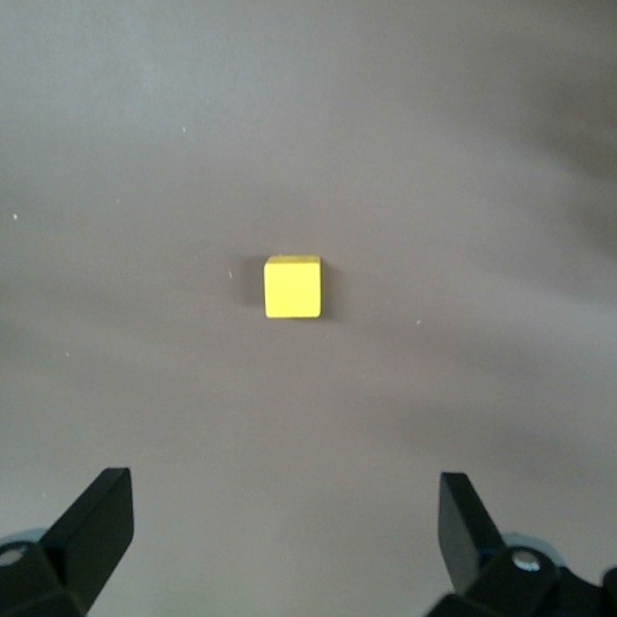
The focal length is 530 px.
the block seen at 292,290 depth along approach from the gripper tips (centimeters) = 31.2
Cam view up-or-down from the gripper axis for the block seen at 292,290 = up
